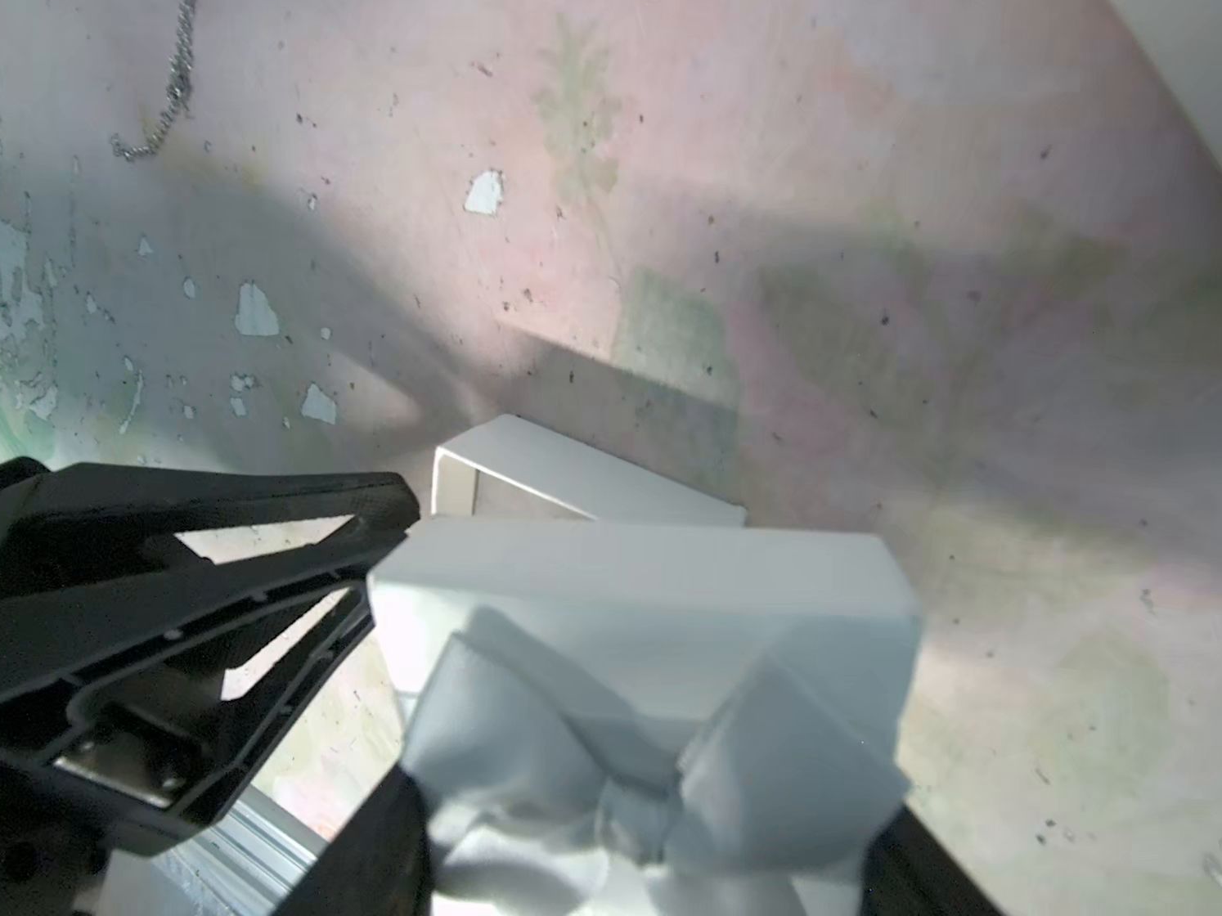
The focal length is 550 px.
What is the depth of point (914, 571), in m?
0.129
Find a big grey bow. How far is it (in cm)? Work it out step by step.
Position in the image: (780, 798)
Opposite edges: (402, 767), (897, 806)
Apparent size = sqrt((897 - 402)^2 + (806 - 767)^2) = 497 px
Actual size: about 6.0 cm
Depth = focal length * actual size / apparent size = 550 * 6.0 / 497 = 6.6 cm
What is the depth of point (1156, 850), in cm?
12.8
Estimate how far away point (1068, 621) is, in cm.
12.0
